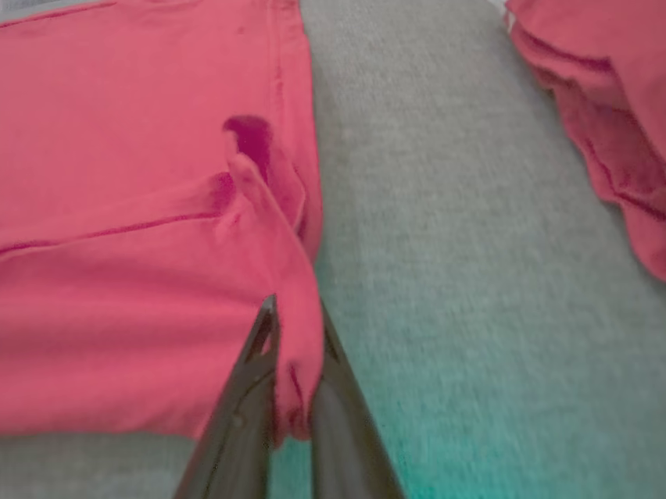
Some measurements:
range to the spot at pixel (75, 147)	14.8 cm
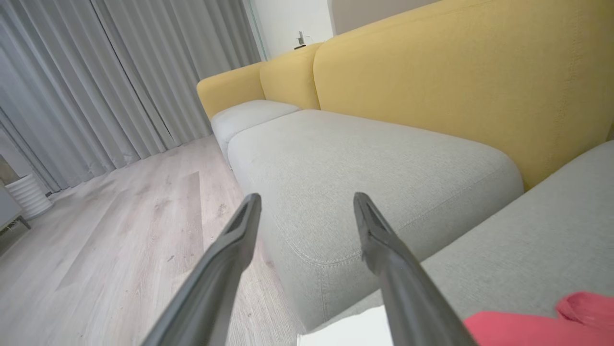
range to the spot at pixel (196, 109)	297.1 cm
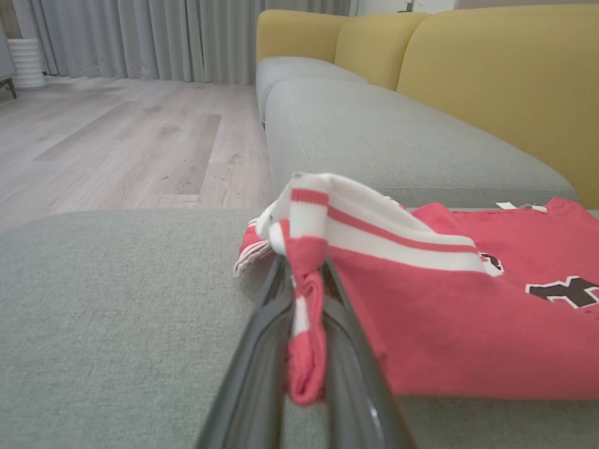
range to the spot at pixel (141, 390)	14.6 cm
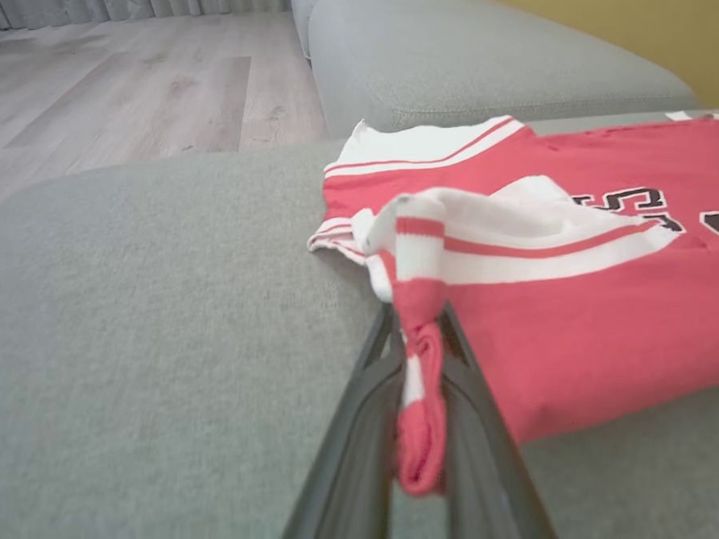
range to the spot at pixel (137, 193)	29.7 cm
